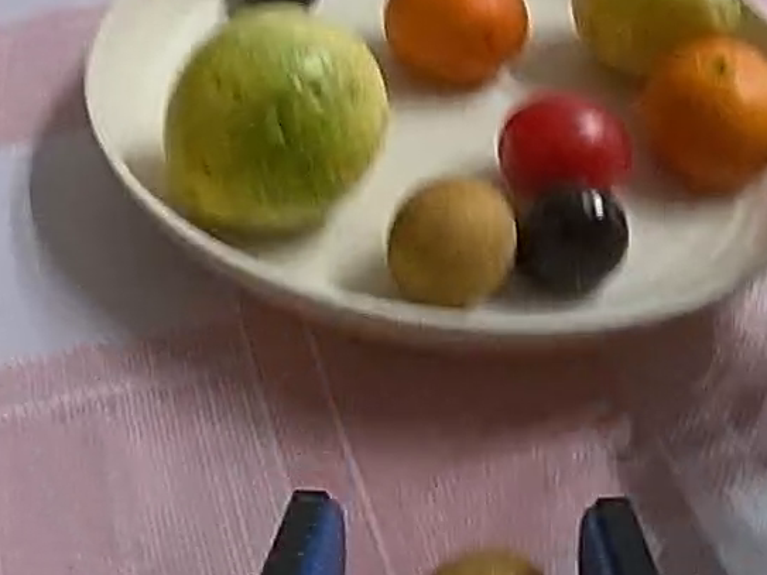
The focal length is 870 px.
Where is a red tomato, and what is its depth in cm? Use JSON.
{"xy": [558, 137], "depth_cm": 19.4}
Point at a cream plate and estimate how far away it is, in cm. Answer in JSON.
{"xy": [692, 253], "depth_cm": 20.6}
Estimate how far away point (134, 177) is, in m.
0.18
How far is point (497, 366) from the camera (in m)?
0.18
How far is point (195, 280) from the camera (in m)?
0.19
